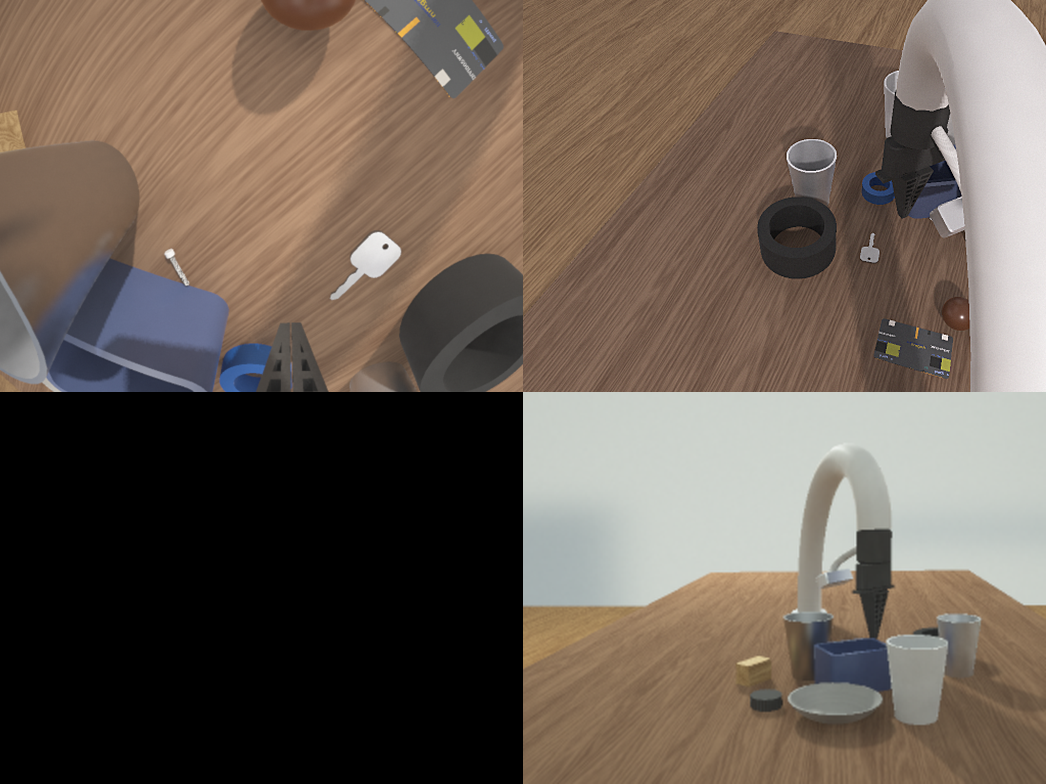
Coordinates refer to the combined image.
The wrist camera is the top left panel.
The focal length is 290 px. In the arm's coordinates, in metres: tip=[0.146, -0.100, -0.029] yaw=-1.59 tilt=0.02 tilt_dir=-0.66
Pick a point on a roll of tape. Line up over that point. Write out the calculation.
Roll of tape: pixel (241, 364)
Spot straight below the gripper: (288, 264)
Error right in the picture ≈ -0.033 m
Error up in the picture ≈ -0.068 m
Picture right, in the arm's axes = (cos(yaw), sin(yaw)) = (cos(-1.59), sin(-1.59)) = (-0.019, -1.000)
Picture up, in the arm's axes = (-sin(yaw), cos(yaw)) = (1.000, -0.019)
Move = error right · picture right + error up · picture up = -0.033 · (-0.019, -1.000) + (-0.068) · (1.000, -0.019) = (-0.067, 0.034) m
Target = tip + move = (0.146, -0.100) + (-0.067, 0.034) = (0.079, -0.066) m
Length of the move = √((-0.067)² + 0.034²) = 0.075 m
Lined up already (within 0.02 m)? 0.075 ≥ 0.02, so no
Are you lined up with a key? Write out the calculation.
Key: pixel (370, 258)
Spot straight below the gripper: (288, 264)
Error right in the picture ≈ 0.047 m
Error up in the picture ≈ 0.004 m
Picture right, in the arm's axes = (cos(yaw), sin(yaw)) = (cos(-1.59), sin(-1.59)) = (-0.019, -1.000)
Picture up, in the arm's axes = (-sin(yaw), cos(yaw)) = (1.000, -0.019)
Move = error right · picture right + error up · picture up = 0.047 · (-0.019, -1.000) + 0.004 · (1.000, -0.019) = (0.003, -0.047) m
Target = tip + move = (0.146, -0.100) + (0.003, -0.047) = (0.149, -0.147) m
Length of the move = √(0.003² + (-0.047)²) = 0.047 m
Lined up (within 0.02 m)? 0.047 ≥ 0.02, so no
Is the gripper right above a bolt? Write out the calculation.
Bolt: pixel (176, 265)
Spot straight below the gripper: (288, 264)
Error right in the picture ≈ -0.066 m
Error up in the picture ≈ 0.002 m
Picture right, in the arm's axes = (cos(yaw), sin(yaw)) = (cos(-1.59), sin(-1.59)) = (-0.019, -1.000)
Picture up, in the arm's axes = (-sin(yaw), cos(yaw)) = (1.000, -0.019)
Move = error right · picture right + error up · picture up = -0.066 · (-0.019, -1.000) + 0.002 · (1.000, -0.019) = (0.003, 0.066) m
Target = tip + move = (0.146, -0.100) + (0.003, 0.066) = (0.149, -0.034) m
Length of the move = √(0.003² + 0.066²) = 0.066 m
Lined up (within 0.02 m)? 0.066 ≥ 0.02, so no
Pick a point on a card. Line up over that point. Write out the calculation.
Card: pixel (444, 37)
Spot straight below the gripper: (288, 264)
Error right in the picture ≈ 0.080 m
Error up in the picture ≈ 0.130 m
Picture right, in the arm's axes = (cos(yaw), sin(yaw)) = (cos(-1.59), sin(-1.59)) = (-0.019, -1.000)
Picture up, in the arm's axes = (-sin(yaw), cos(yaw)) = (1.000, -0.019)
Move = error right · picture right + error up · picture up = 0.080 · (-0.019, -1.000) + 0.130 · (1.000, -0.019) = (0.128, -0.082) m
Target = tip + move = (0.146, -0.100) + (0.128, -0.082) = (0.274, -0.182) m
Length of the move = √(0.128² + (-0.082)²) = 0.152 m
Lined up already (within 0.02 m)? 0.152 ≥ 0.02, so no
